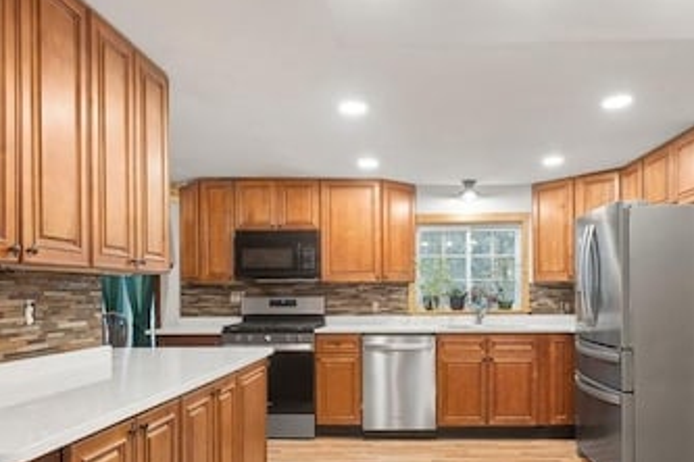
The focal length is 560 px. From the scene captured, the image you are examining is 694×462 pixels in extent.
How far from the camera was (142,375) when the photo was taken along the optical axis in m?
2.13

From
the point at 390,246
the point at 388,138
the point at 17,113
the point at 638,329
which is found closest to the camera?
the point at 17,113

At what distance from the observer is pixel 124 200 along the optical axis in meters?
2.36

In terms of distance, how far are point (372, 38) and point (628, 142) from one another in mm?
2458

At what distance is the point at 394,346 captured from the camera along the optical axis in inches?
175

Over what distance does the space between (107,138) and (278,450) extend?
2742 millimetres

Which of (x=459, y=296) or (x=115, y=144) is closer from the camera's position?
(x=115, y=144)

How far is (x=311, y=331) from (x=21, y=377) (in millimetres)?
2699

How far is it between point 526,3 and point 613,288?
207 cm

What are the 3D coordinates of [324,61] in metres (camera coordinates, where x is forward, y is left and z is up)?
(2.57, 0.08, 0.72)

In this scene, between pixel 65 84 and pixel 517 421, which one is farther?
pixel 517 421

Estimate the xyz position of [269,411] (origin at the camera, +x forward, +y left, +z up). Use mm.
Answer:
(4468, 607, -1469)

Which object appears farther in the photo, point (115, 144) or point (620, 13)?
point (115, 144)

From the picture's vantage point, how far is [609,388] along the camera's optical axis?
10.6 feet

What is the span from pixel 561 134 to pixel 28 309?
303 cm

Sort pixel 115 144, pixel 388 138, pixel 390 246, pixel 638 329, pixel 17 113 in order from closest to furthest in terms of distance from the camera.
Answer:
pixel 17 113 → pixel 115 144 → pixel 638 329 → pixel 388 138 → pixel 390 246

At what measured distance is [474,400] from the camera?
171 inches

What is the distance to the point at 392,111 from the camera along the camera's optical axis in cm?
323

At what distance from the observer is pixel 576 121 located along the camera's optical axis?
3.30m

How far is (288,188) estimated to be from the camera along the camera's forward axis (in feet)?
16.4

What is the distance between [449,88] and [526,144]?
120cm

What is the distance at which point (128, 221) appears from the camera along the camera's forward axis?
2387mm

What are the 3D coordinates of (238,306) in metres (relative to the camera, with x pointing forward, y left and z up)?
(5.18, 0.96, -0.72)
